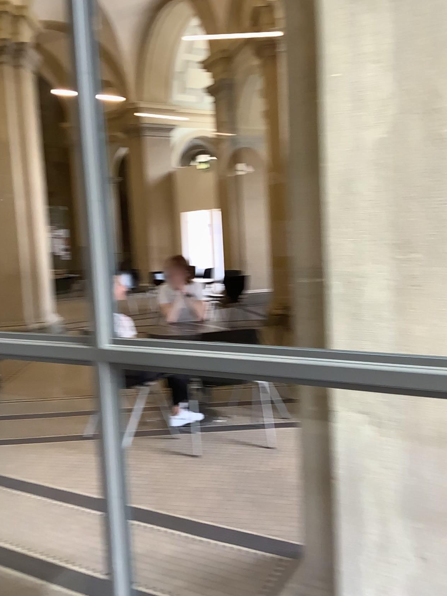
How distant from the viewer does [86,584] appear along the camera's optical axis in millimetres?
2416

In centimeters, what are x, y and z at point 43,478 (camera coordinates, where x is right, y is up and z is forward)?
(-110, -110, 350)

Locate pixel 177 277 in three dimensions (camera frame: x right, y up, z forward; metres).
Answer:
(-0.40, 0.18, 4.95)

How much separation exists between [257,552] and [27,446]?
219 centimetres

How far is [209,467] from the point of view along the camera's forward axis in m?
3.55

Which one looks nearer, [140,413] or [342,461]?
[342,461]

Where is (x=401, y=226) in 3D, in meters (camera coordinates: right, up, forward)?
(0.47, 0.19, 1.51)

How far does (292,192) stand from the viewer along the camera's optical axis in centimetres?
186

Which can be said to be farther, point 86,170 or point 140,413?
point 140,413

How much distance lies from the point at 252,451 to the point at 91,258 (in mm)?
2592

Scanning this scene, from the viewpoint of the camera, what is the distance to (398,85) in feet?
4.80

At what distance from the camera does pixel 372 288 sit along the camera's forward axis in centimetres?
157

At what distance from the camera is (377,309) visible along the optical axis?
1.57 meters

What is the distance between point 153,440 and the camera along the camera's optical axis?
3.99m

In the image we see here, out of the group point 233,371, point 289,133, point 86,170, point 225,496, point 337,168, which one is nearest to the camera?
point 233,371

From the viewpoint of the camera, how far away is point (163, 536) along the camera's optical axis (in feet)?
9.05

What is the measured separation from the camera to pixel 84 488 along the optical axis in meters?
3.37

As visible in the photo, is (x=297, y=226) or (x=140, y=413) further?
(x=140, y=413)

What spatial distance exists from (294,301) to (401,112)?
0.70 metres

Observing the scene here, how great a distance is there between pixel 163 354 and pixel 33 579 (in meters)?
1.64

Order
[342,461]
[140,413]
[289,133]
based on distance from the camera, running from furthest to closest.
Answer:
[140,413], [289,133], [342,461]

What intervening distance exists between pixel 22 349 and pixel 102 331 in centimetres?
29

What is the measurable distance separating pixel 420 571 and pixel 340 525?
241 millimetres
